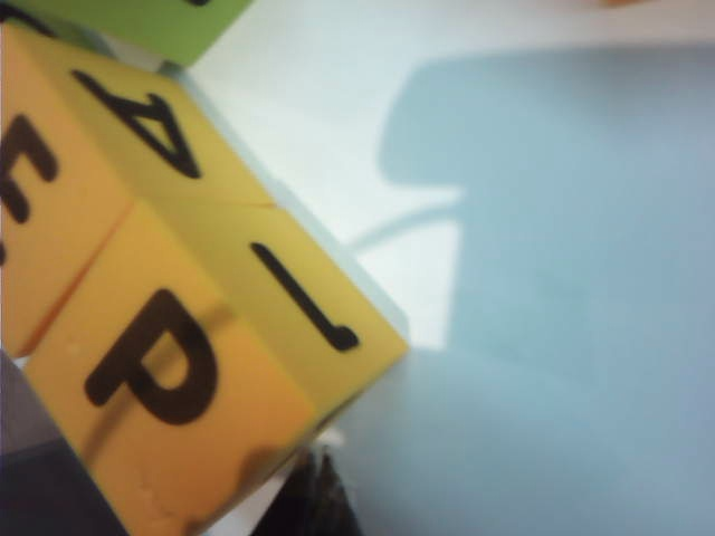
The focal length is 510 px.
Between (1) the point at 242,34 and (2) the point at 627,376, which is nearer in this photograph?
(2) the point at 627,376

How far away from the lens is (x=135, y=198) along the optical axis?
0.310 feet

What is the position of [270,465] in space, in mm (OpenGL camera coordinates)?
(-17, -36, -92)

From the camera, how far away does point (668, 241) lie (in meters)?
0.105

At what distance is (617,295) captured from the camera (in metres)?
0.109

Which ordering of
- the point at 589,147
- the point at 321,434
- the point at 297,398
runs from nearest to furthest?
the point at 297,398, the point at 589,147, the point at 321,434

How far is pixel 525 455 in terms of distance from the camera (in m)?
0.119

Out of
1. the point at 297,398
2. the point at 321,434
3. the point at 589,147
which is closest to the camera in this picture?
the point at 297,398

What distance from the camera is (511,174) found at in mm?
116

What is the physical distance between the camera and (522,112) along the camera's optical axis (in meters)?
0.114

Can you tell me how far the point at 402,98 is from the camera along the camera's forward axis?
0.124 metres

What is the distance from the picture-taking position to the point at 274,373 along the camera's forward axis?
86 mm

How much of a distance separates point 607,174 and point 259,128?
3.49 inches

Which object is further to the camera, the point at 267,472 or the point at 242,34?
the point at 242,34

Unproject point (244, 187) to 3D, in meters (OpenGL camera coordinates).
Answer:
(-0.031, 0.021, -0.131)

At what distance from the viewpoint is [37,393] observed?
10.8 centimetres

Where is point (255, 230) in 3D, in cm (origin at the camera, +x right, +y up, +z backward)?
(-2.5, 0.8, -11.6)

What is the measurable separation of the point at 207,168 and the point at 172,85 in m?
0.038

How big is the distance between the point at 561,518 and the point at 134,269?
0.107m

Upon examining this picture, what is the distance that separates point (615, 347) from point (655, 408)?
0.015 m

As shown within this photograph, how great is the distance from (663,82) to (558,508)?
0.095 metres

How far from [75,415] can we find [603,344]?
0.365 ft

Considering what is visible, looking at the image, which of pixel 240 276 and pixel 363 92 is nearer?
pixel 240 276
